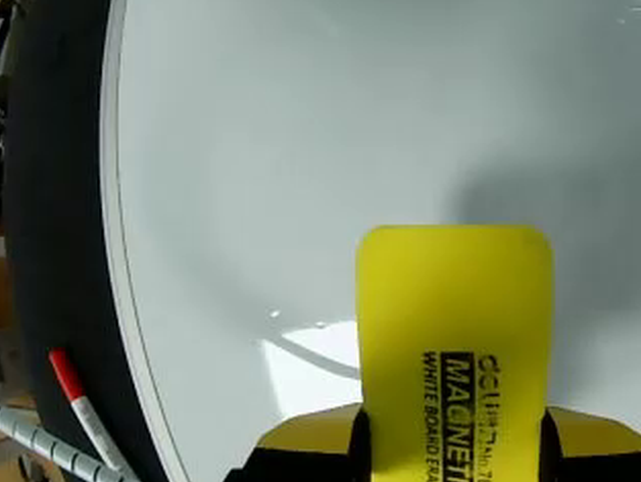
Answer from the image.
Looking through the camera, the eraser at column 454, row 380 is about 91 millimetres away.
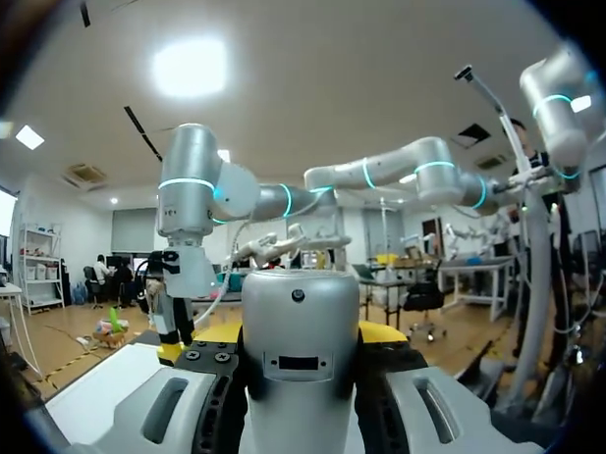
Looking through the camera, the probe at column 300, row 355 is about 66 millimetres away.
